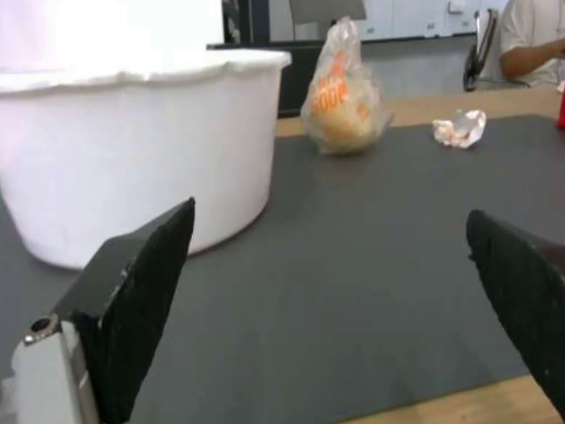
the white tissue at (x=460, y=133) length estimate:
5.8 centimetres
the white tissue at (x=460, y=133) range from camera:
41.4 centimetres
